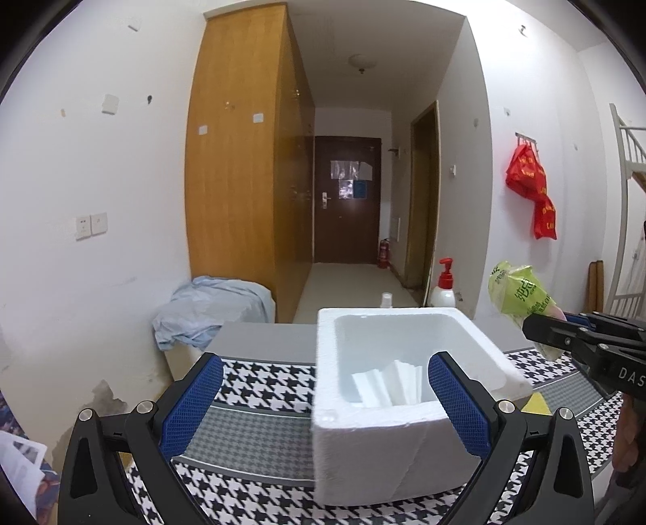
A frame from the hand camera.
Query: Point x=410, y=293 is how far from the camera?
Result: ~280.2 cm.
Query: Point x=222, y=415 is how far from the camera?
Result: ~31.0 cm.
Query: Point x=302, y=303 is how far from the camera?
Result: ~255.0 cm.
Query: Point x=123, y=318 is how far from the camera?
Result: ~85.2 cm.
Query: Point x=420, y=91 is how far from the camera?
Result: ~195.0 cm.
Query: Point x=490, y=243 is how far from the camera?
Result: ~124.3 cm.
